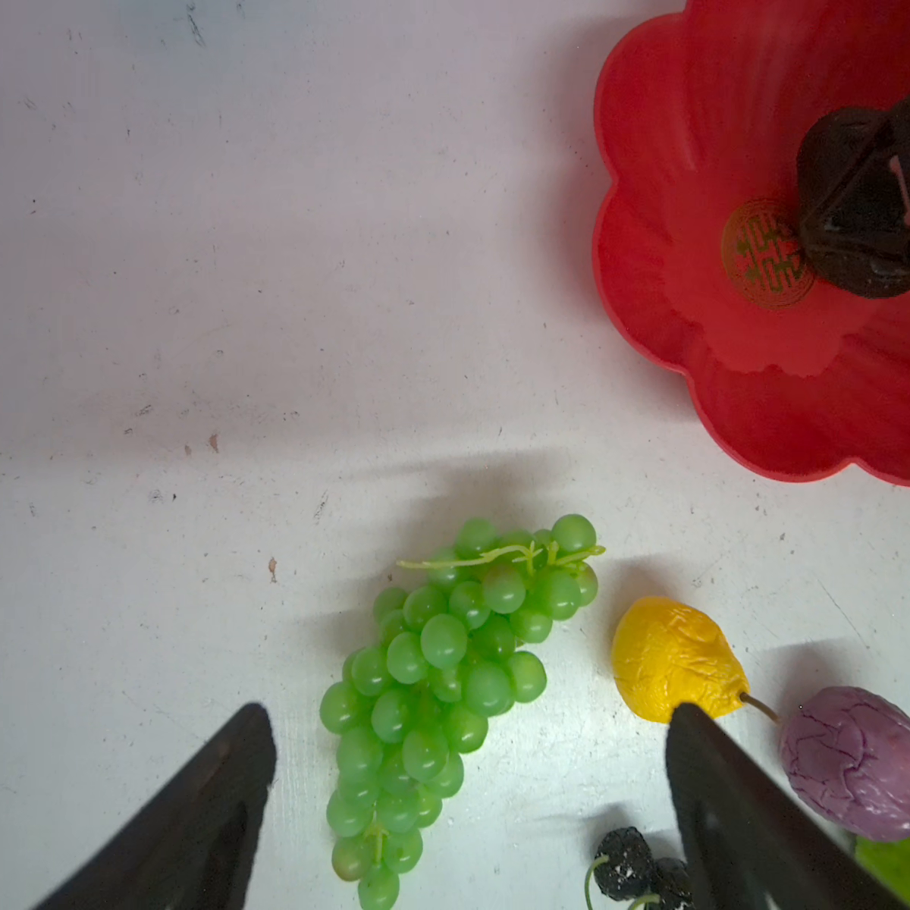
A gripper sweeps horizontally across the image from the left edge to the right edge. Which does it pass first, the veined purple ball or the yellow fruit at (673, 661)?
the yellow fruit
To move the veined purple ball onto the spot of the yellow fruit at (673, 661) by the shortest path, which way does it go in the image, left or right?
left
